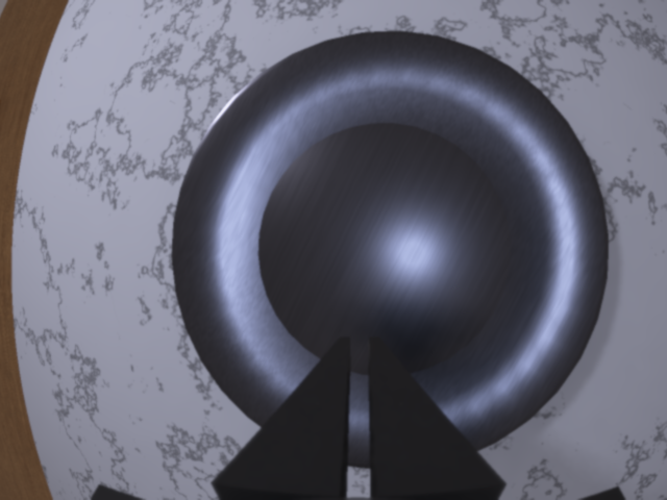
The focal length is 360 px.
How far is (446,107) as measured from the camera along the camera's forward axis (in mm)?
174

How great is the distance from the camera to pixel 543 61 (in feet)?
0.550

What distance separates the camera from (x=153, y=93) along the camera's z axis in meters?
0.234

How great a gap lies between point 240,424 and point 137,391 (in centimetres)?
9.5

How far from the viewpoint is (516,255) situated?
0.168 meters

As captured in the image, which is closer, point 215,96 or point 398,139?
point 398,139

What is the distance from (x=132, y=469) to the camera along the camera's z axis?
240 mm

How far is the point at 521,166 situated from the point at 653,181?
3.80 inches

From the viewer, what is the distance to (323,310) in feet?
0.638

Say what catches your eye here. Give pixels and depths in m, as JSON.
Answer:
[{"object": "plate", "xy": [392, 232], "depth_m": 0.186}]

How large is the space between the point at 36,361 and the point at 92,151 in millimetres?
232

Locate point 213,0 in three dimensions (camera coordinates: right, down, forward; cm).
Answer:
(-9.9, -19.8, 22.5)

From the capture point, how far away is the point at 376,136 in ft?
0.618

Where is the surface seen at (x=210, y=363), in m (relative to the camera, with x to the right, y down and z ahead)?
(-0.073, 0.066, 0.194)

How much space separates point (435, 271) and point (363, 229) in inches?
1.74

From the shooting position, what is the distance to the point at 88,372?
0.251m

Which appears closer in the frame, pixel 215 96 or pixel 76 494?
pixel 215 96
